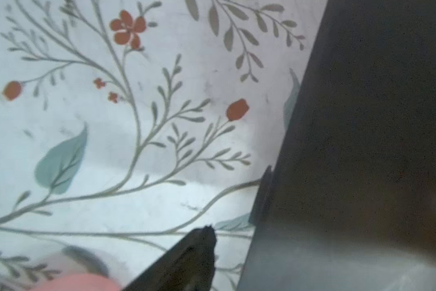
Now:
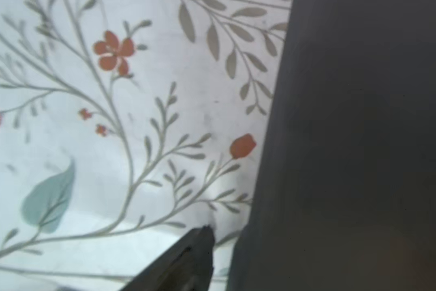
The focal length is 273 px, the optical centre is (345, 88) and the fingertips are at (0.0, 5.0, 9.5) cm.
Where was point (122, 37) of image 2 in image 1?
[135, 16]
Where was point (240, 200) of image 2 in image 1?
[235, 158]
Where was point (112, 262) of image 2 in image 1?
[117, 220]
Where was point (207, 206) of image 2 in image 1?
[206, 165]
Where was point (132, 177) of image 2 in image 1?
[139, 139]
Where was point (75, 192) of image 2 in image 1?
[86, 154]
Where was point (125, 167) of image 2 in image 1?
[133, 130]
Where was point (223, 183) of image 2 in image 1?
[220, 143]
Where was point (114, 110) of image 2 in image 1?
[126, 79]
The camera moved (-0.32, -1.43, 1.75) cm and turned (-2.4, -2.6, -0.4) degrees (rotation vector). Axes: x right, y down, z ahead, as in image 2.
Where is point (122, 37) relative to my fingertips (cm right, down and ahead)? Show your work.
Match in image 1: (135, 16)
Lens distortion: small
With the camera's turn undone = (135, 16) rotated by (2.4, 2.6, 0.4) degrees = (152, 5)
Shift in y = 5 − 37 = -32 px
Pixels from centre = 5 − 88 = -83 px
Depth = (focal length × move down − pixels from centre × move ahead) / shift = (273 × (-1.43) − (-83) × 1.75) / (-32) = (-390.39 − (-145.25)) / (-32) = -245.14 / (-32) = 7.7 cm
Right of the camera = (x − centre x) × depth / focal length = (122 − 345) × 7.7 / 273 = -6.3 cm
Down from the camera = (y − centre y) × depth / focal length = (37 − 88) × 7.7 / 273 = -1.4 cm
From the fingertips = (right, down, depth) − fingertips = (-6.3, -1.4, 7.7) − (0.0, 5.0, 9.5) = (-6.3, -6.4, -1.8) cm
Would the fingertips close on that exact spot? no
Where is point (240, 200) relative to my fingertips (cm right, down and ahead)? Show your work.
Match in image 1: (235, 158)
Lens distortion: small
With the camera's turn undone = (235, 158) rotated by (2.4, 2.6, 0.4) degrees = (250, 144)
Shift in y = 144 − 200 = -56 px
Pixels from centre = 144 − 88 = 56 px
Depth = (focal length × move down − pixels from centre × move ahead) / shift = (273 × (-1.43) − 56 × 1.75) / (-56) = (-390.39 − 98) / (-56) = -488.39 / (-56) = 8.7 cm
Right of the camera ≈ -3.3 cm
Down from the camera ≈ 3.4 cm
From the fingertips = (right, down, depth) − fingertips = (-3.3, 3.4, 8.7) − (0.0, 5.0, 9.5) = (-3.3, -1.6, -0.8) cm
Would the fingertips close on that exact spot? no
